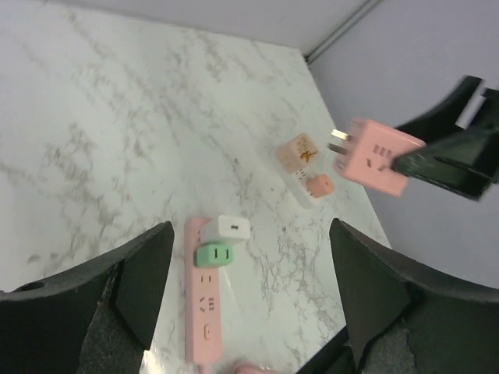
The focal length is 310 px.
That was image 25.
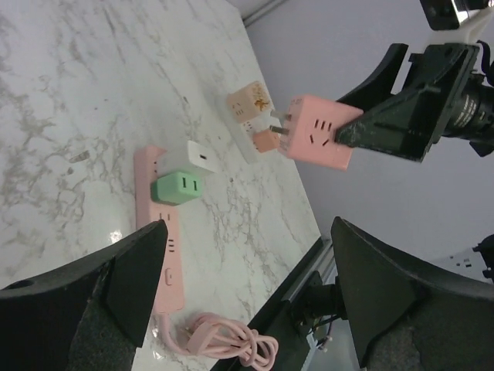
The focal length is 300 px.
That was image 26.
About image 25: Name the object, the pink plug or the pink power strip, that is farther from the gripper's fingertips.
pink power strip
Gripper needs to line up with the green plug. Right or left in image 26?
left
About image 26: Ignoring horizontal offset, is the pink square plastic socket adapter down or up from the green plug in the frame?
up
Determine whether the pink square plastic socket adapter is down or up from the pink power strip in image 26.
up
